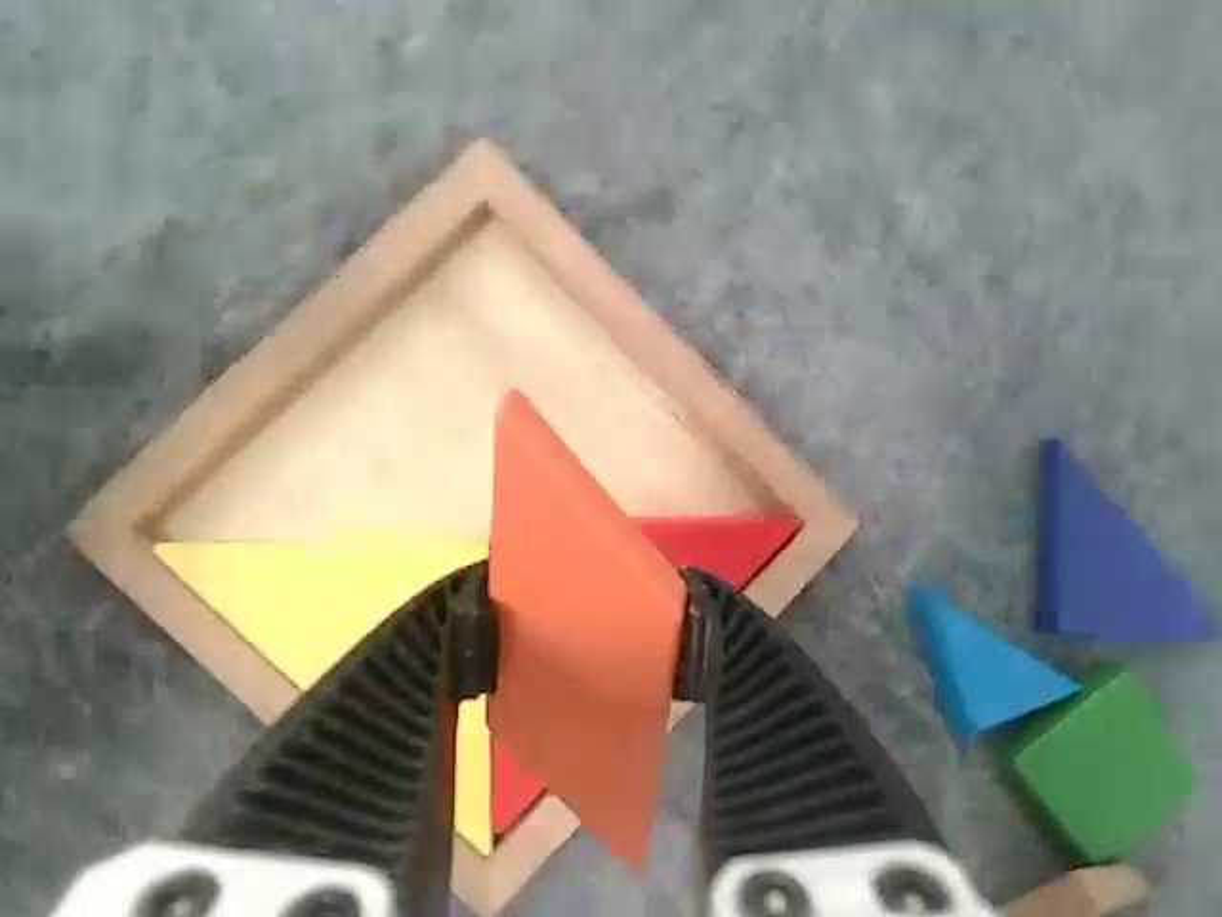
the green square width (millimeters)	35
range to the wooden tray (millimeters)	189
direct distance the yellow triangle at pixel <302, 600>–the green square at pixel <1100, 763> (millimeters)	186
